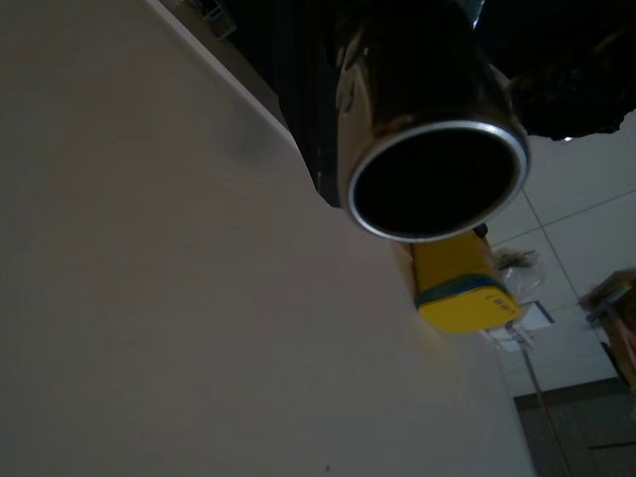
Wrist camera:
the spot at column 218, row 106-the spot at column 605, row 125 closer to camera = spot at column 218, row 106
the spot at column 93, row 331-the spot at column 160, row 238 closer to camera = spot at column 93, row 331
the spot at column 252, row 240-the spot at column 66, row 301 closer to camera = spot at column 66, row 301
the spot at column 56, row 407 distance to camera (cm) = 31.1
